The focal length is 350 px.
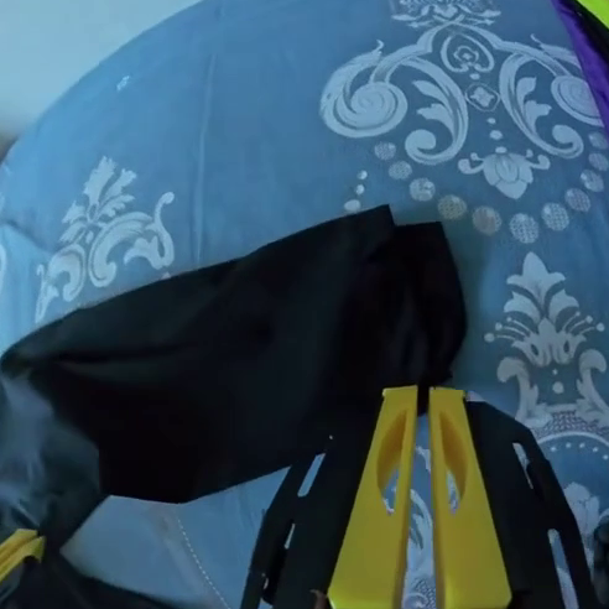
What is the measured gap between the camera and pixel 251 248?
0.322m

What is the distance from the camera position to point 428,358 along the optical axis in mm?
232

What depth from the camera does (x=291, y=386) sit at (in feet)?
0.883

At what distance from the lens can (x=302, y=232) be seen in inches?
11.73

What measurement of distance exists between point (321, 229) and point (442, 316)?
0.396 ft

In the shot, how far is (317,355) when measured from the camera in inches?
10.45

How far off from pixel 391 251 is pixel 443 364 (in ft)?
0.307

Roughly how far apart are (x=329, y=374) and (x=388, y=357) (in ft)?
0.150

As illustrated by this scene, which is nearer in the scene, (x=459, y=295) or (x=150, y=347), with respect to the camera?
(x=459, y=295)

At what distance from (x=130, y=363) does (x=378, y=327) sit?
246 mm

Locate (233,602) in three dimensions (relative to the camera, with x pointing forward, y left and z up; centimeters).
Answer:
(25.6, 9.1, -26.5)

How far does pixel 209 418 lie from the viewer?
0.960 feet

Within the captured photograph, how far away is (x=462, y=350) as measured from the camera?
9.08 inches

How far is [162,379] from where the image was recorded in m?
0.317

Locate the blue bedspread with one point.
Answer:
(230, 105)

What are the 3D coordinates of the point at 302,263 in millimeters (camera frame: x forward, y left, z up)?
(290, 2, 33)
